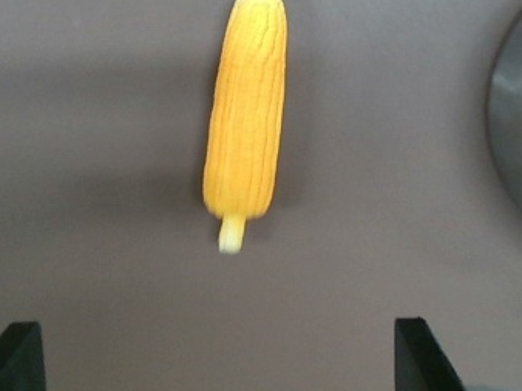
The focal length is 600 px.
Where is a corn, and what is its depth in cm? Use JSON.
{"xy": [247, 107], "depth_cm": 40.0}
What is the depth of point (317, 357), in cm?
47.0
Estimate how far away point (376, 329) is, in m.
0.46
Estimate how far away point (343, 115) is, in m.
0.44
